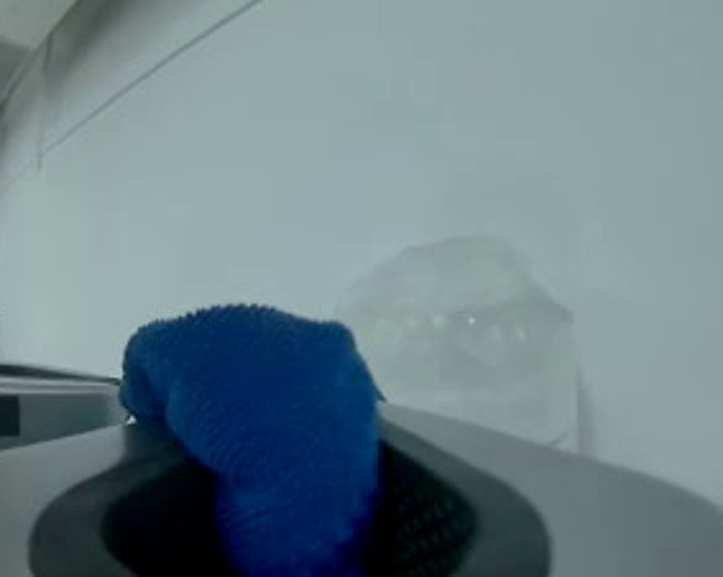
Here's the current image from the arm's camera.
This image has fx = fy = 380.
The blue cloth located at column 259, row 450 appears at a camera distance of 7.3 cm.
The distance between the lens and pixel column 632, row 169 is 48.4 cm.
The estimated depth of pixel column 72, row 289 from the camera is 134.2 cm.
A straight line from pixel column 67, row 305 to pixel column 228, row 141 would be 112.7 cm long.
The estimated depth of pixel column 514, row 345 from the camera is 35.3 cm.
